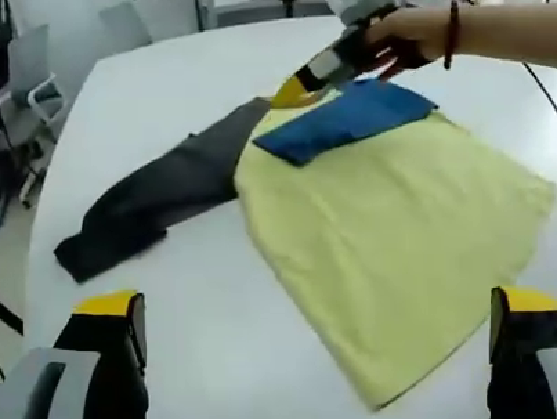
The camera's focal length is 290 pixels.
the dark grey sleeve at (147, 197) to the blue sleeve at (342, 119) dist: 28.1 centimetres
depth offset the dark grey sleeve at (147, 197) relative to the soft yellow garment at (397, 233): 4.6 centimetres
d(the white table at (288, 412), the surface at (306, 386)): 2.4 centimetres
